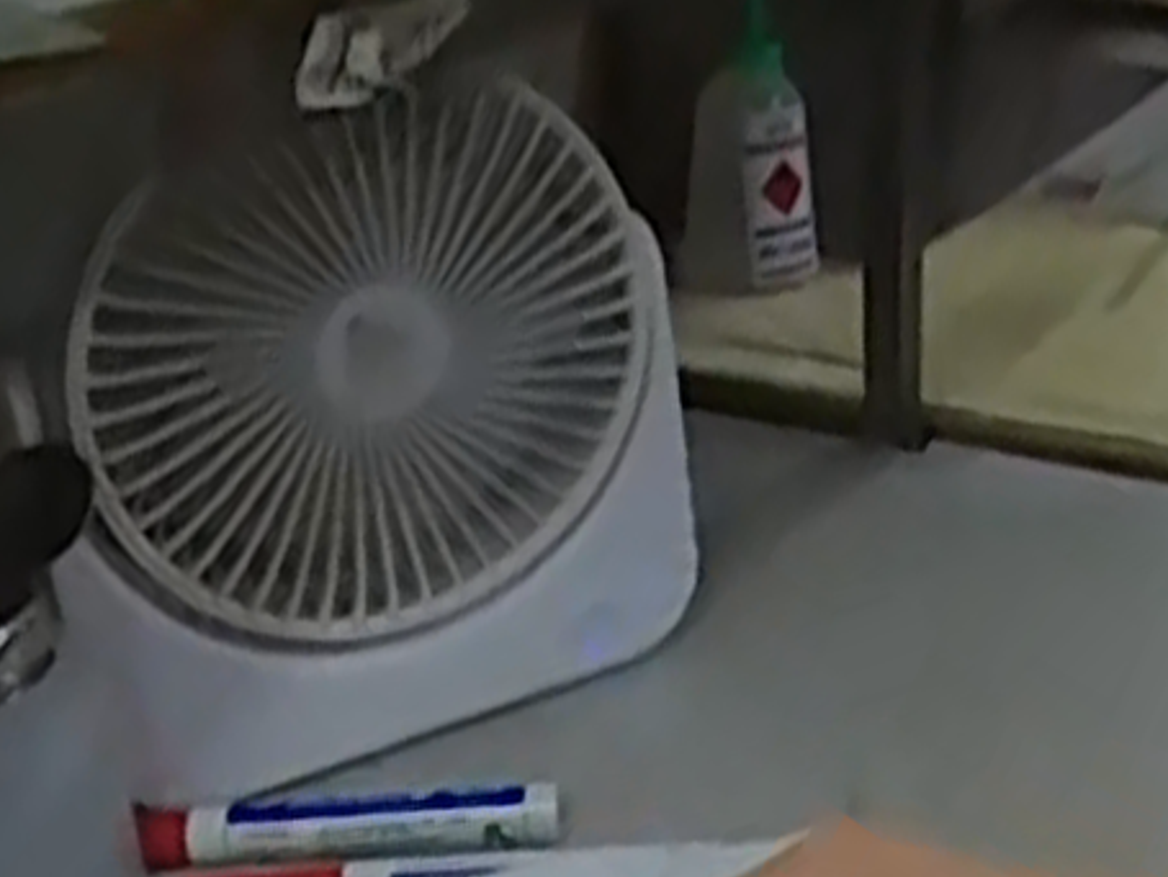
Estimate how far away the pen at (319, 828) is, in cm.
55.1
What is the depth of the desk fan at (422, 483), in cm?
57.4
